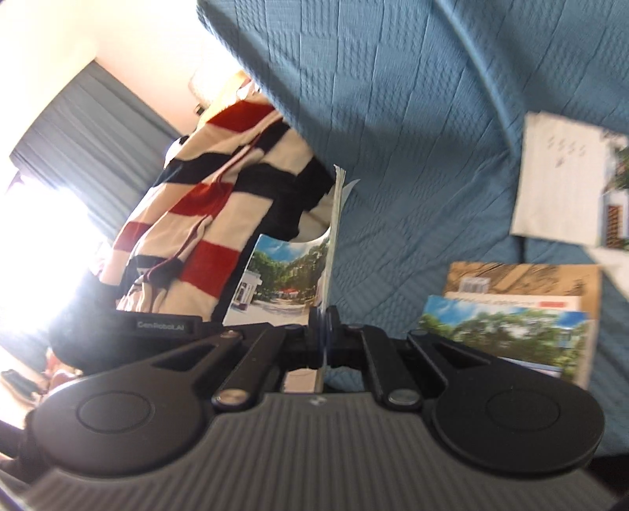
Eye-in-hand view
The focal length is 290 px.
Checking the surface at column 102, row 193 against the surface at column 361, row 28, the one with less depth is the surface at column 361, row 28.
The camera depth at the surface at column 211, row 370 is 6.7 cm.
Depth comparison of the surface at column 188, row 243 and the surface at column 544, row 316: the farther is the surface at column 188, row 243.
In camera coordinates, the surface at column 169, row 230 has a depth of 56.7 cm.
